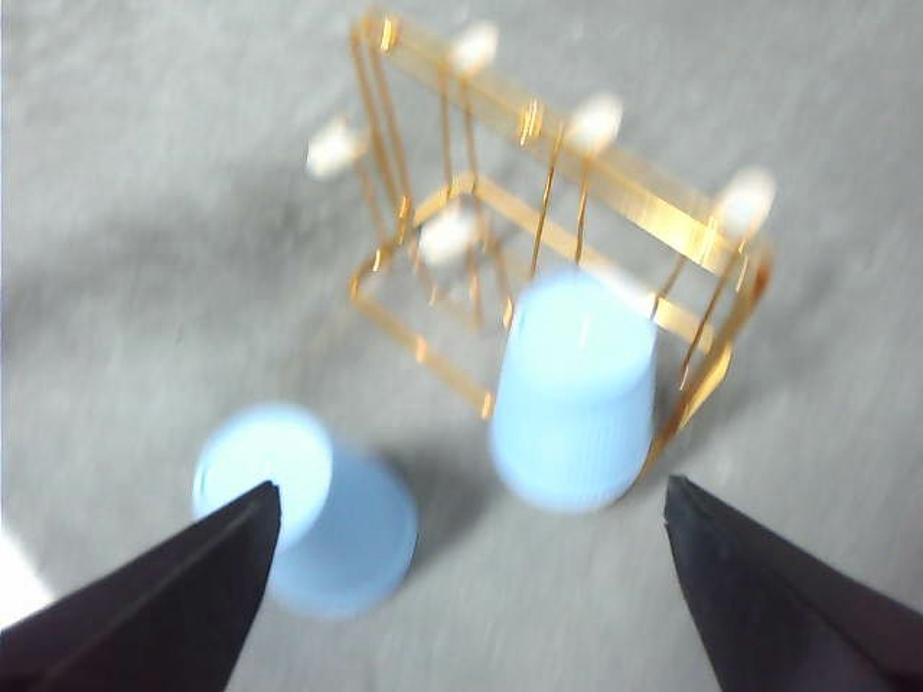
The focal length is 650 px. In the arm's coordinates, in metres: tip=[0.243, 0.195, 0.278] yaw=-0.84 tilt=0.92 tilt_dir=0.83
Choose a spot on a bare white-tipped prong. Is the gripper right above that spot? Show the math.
Bare white-tipped prong: at (335, 147)
Going straight down, the gripper lands at: (533, 650)
Error right in the image: about -0.077 m
Error up in the image: about 0.199 m
Image right, in the arm's axes = (cos(yaw), sin(yaw)) = (cos(-0.84), sin(-0.84)) = (0.667, -0.745)
Image up, in the arm's axes = (-sin(yaw), cos(yaw)) = (0.745, 0.667)
Move = error right * image right + error up * image up = -0.077 * (0.667, -0.745) + 0.199 * (0.745, 0.667) = (0.097, 0.190) m
Goal = tip + move = (0.243, 0.195) + (0.097, 0.190) = (0.340, 0.385) m
Distance to move = sqrt(0.097^2 + 0.190^2) = 0.213 m
Lined up (within 0.02 m)? 0.213 >= 0.02, so no
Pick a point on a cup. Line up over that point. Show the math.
Cup: at (571, 424)
Going straight down, the gripper lands at: (533, 650)
Error right in the image: about 0.023 m
Error up in the image: about 0.065 m
Image right, in the arm's axes = (cos(yaw), sin(yaw)) = (cos(-0.84), sin(-0.84)) = (0.667, -0.745)
Image up, in the arm's axes = (-sin(yaw), cos(yaw)) = (0.745, 0.667)
Move = error right * image right + error up * image up = 0.023 * (0.667, -0.745) + 0.065 * (0.745, 0.667) = (0.064, 0.026) m
Goal = tip + move = (0.243, 0.195) + (0.064, 0.026) = (0.307, 0.221) m
Distance to move = sqrt(0.064^2 + 0.026^2) = 0.069 m
Already lined up (within 0.02 m)? 0.069 >= 0.02, so no
